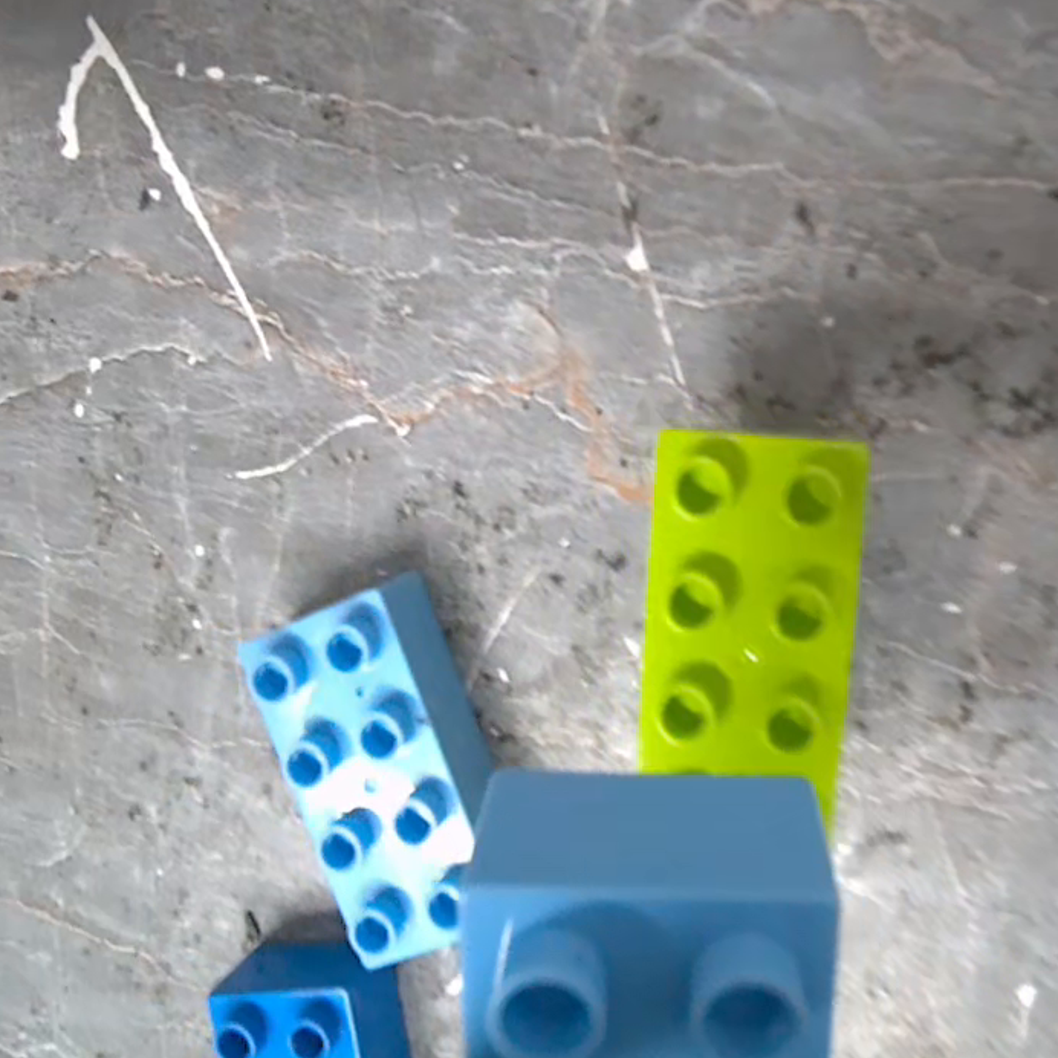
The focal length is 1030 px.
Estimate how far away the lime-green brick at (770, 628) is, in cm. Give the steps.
Actual size ~ 3.2 cm
Opposite edges: (645, 617), (854, 636)
Size in pixels = sqrt((854 - 645)**2 + (636 - 617)**2) = 210 px
Depth = focal length * actual size / size in pixels = 1030 * 3.2 / 210 = 15.7 cm
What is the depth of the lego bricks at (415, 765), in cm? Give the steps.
Actual size ~ 3.6 cm
Opposite edges: (298, 811), (482, 740)
Size in pixels = sqrt((482 - 298)**2 + (811 - 740)**2) = 197 px
Depth = focal length * actual size / size in pixels = 1030 * 3.6 / 197 = 18.8 cm
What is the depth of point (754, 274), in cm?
18.5
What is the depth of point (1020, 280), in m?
0.177
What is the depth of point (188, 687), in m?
0.218
